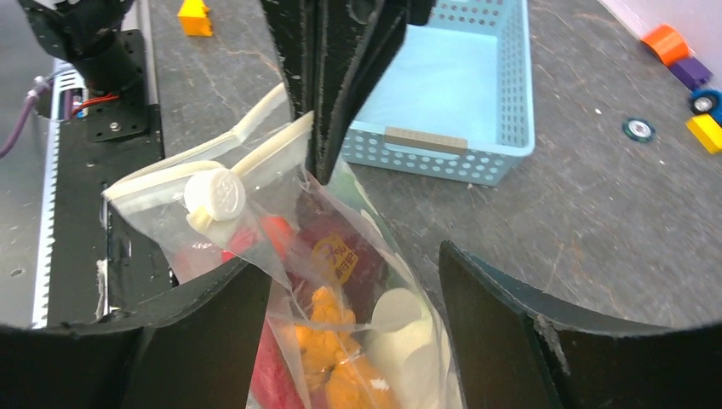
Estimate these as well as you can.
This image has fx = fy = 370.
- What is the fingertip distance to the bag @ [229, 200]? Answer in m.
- 0.059 m.
